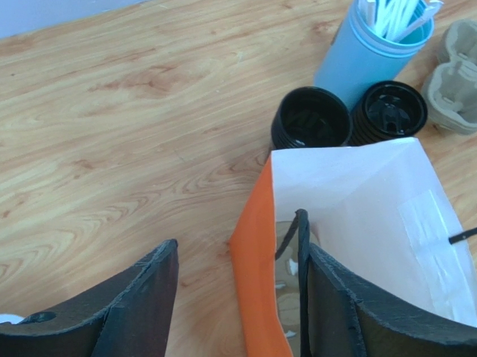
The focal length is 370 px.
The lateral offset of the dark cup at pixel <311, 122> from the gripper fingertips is 92 millimeters right.
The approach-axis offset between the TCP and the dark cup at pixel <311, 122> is 316 millimeters.
